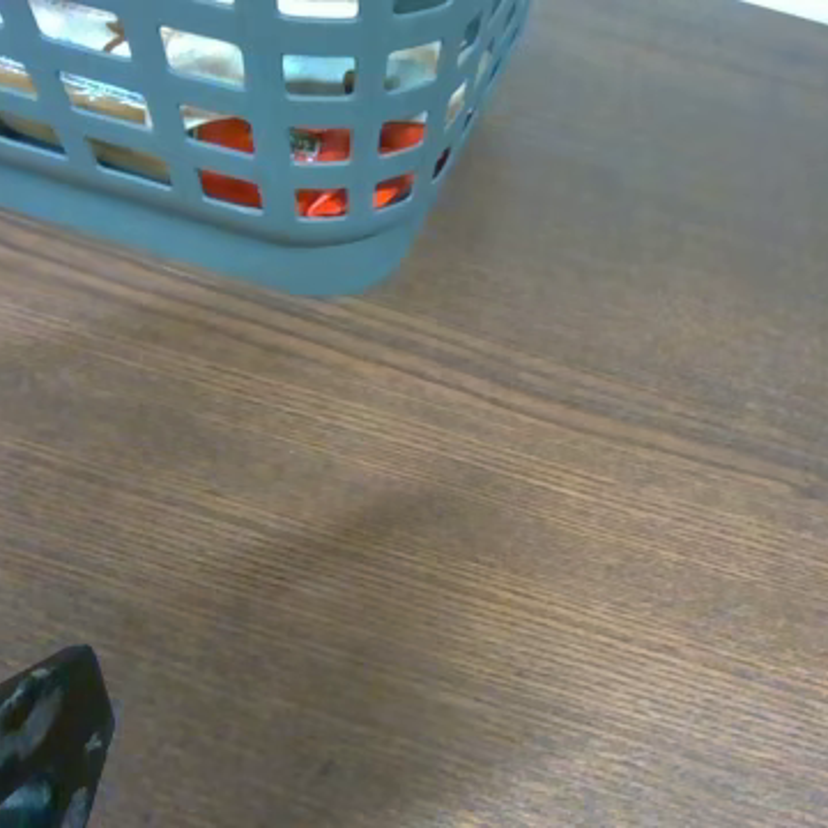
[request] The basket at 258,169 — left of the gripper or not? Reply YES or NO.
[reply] YES
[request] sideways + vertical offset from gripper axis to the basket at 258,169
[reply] 0.075 meters left, 0.045 meters up
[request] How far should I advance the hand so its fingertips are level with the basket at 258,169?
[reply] 0.162 meters
